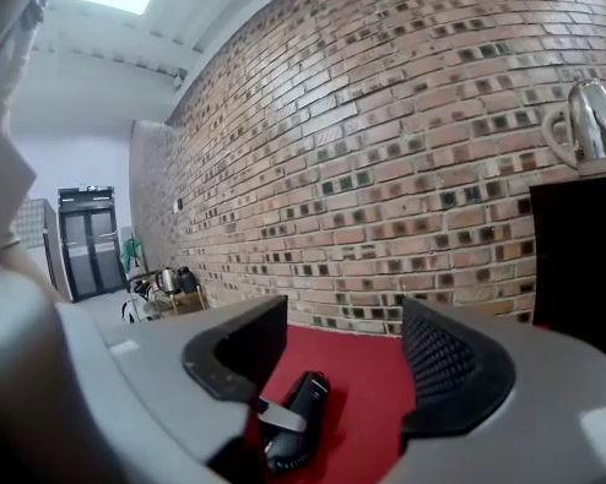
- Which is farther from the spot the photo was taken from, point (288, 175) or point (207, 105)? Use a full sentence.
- Of point (288, 175) and point (207, 105), the more distant from the viewpoint is point (207, 105).
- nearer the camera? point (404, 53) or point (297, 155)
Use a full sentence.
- Between point (404, 53) and point (297, 155), the one closer to the camera is point (404, 53).
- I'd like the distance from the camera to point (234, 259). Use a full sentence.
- From the lens, point (234, 259) is about 109.2 cm away.
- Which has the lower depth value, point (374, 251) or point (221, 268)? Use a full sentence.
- The nearer to the camera, of point (374, 251) and point (221, 268), is point (374, 251).
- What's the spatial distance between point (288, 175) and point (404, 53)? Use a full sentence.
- Measured in 3D, the distance from point (288, 175) to point (404, 53) is 61.5 cm.
